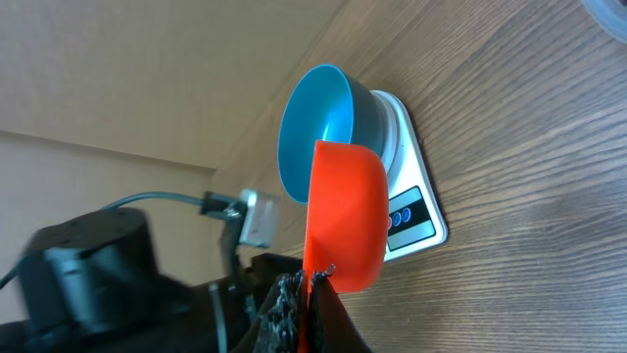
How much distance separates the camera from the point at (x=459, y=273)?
The depth is 30.7 centimeters.
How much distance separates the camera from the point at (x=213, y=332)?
The depth is 22.3 centimeters.
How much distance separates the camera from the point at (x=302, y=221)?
The depth is 56.2 centimeters.
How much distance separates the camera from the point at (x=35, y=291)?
The depth is 17.7 centimeters.
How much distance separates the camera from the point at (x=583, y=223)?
The depth is 23.2 centimeters.
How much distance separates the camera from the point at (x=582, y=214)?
The depth is 23.4 centimeters.
